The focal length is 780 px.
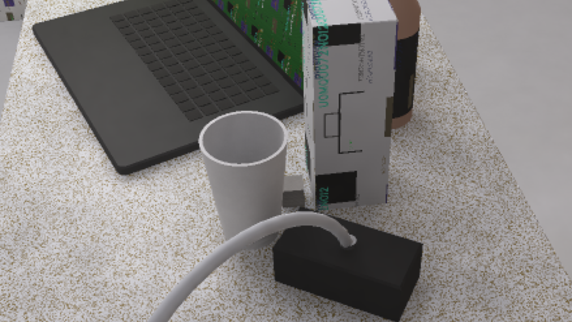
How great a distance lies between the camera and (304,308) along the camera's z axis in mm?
676

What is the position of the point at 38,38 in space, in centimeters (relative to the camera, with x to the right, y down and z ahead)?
(-31.2, -15.5, 101.0)

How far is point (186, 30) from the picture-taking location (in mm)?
1011

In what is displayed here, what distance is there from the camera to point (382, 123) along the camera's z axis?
0.705 m

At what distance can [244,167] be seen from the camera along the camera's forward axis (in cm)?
65.1

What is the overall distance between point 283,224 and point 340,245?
123 millimetres

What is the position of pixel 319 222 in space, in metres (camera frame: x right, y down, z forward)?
(0.026, 0.047, 0.598)

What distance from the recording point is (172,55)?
0.966m

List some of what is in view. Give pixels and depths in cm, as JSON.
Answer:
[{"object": "box", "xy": [348, 91], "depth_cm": 67.8}, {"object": "cube", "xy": [293, 192], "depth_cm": 75.9}, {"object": "laptop", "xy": [203, 25], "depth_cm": 101.8}, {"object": "cup", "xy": [248, 183], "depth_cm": 66.5}]

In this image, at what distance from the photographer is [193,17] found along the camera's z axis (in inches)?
40.79

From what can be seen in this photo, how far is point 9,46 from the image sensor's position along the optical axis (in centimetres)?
239.9

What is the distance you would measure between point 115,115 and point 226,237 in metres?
0.227

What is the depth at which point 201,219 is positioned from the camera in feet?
2.506
